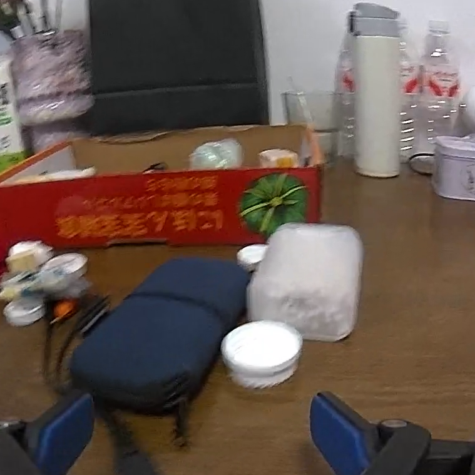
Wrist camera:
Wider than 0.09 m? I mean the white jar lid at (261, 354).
no

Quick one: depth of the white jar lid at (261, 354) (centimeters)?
24.1 cm

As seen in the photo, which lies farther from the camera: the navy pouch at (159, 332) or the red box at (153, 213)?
the red box

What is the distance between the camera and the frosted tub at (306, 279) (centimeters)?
26.8 cm

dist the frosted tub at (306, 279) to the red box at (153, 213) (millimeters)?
178 mm

